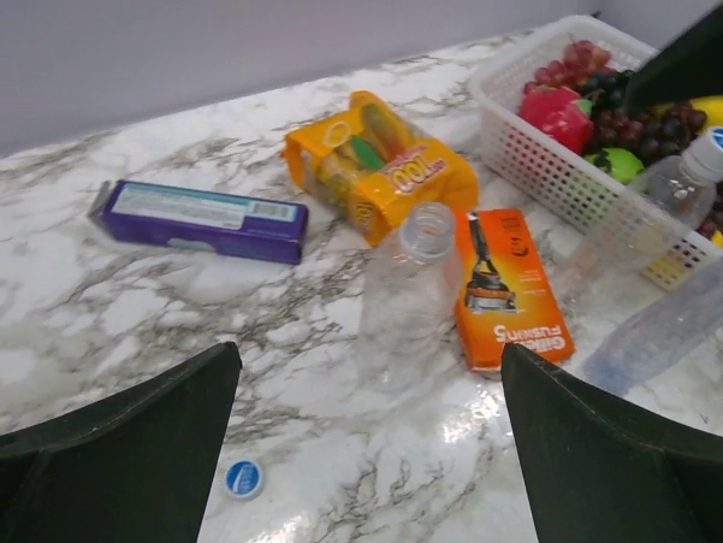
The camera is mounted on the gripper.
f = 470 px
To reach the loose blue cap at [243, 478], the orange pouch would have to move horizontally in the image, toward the left.
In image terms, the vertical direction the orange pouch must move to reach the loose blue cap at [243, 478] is down.
